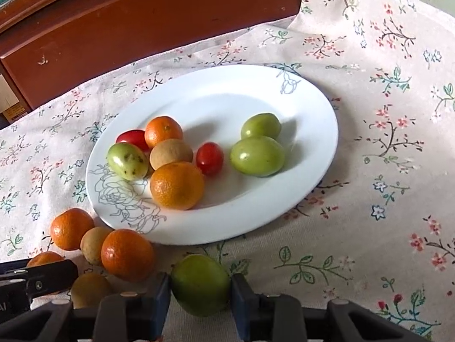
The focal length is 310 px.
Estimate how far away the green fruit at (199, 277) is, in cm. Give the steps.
Physical size ≈ 2.9 cm
Opposite edges: (196, 254), (204, 316)
Size in pixels = √((204 − 196)² + (316 − 254)²) = 63 px
Depth = focal length × physical size / size in pixels = 310 × 2.9 / 63 = 14.3 cm
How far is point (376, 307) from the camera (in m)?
0.138
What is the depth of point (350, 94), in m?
0.246
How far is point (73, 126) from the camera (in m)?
0.343
